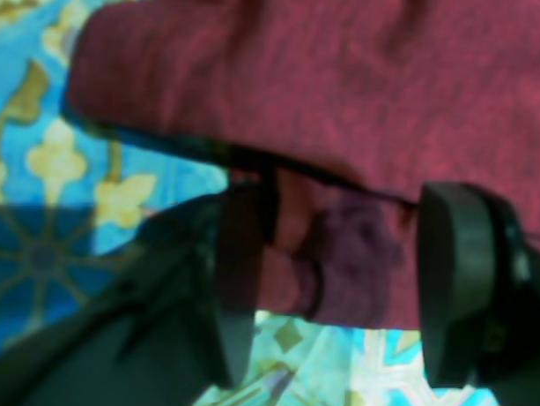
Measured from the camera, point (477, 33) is 152mm away.
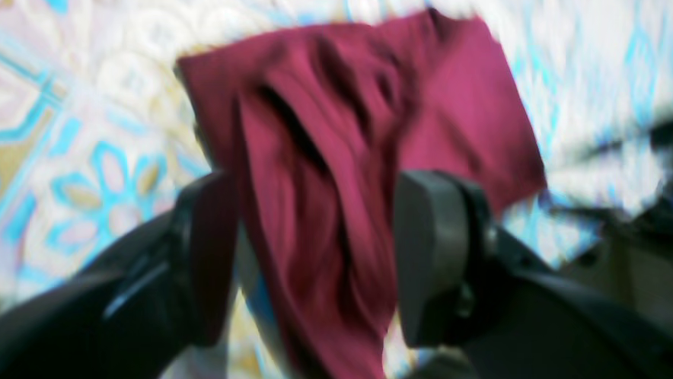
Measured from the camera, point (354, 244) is 244mm away.
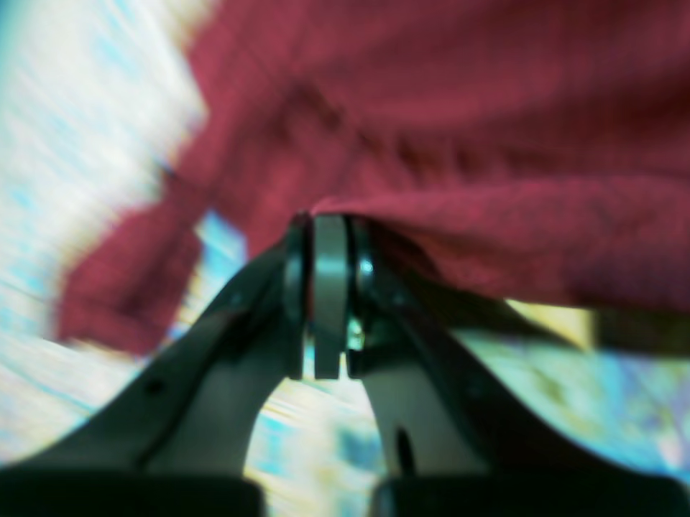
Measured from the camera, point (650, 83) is 112mm away.
